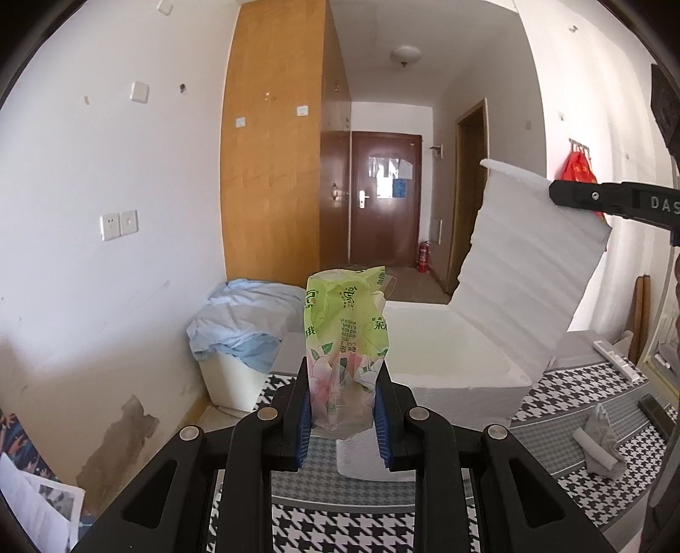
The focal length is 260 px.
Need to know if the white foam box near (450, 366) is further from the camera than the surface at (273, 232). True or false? false
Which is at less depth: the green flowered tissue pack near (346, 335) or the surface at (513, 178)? The green flowered tissue pack near (346, 335), it seems.
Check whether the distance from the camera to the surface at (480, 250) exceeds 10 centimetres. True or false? true
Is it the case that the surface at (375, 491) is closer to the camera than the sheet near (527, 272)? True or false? false
